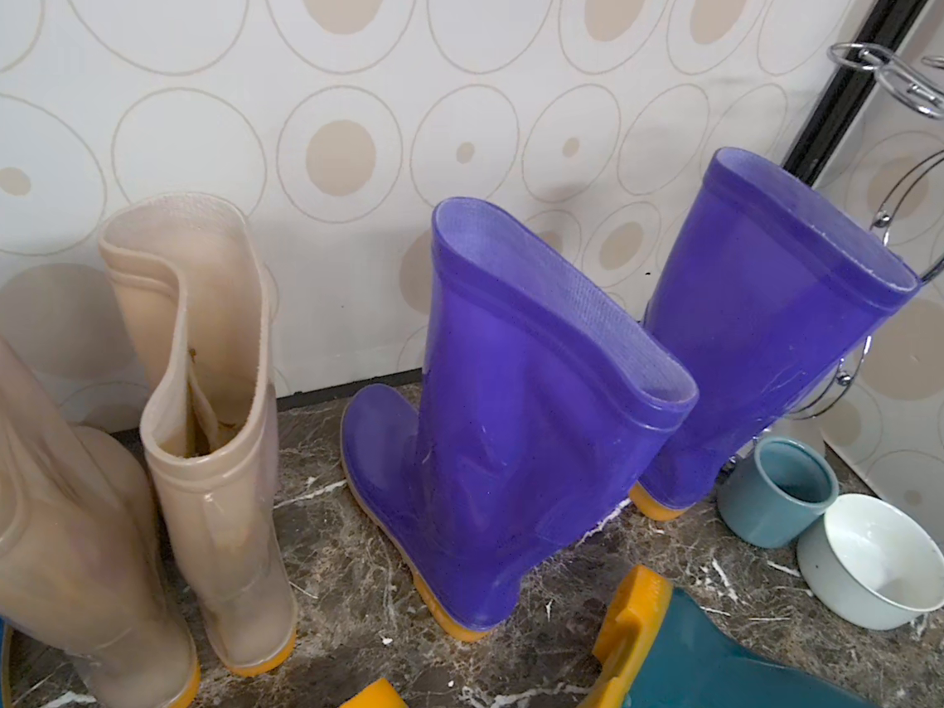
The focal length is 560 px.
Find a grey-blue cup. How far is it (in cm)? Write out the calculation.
Location: (762, 489)
Endpoints: (738, 535), (814, 452)
Apparent size = sqrt((814 - 738)^2 + (535 - 452)^2) = 113 px
Physical size: about 10.1 cm
Distance from the camera = focal length * physical size / apparent size = 560 * 10.1 / 113 = 50.1 cm
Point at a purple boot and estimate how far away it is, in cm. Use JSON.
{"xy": [486, 475], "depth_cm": 32.1}
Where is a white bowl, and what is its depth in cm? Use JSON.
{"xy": [906, 586], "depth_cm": 50.5}
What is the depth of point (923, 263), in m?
0.58
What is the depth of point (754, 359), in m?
0.40
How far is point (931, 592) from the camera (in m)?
0.48
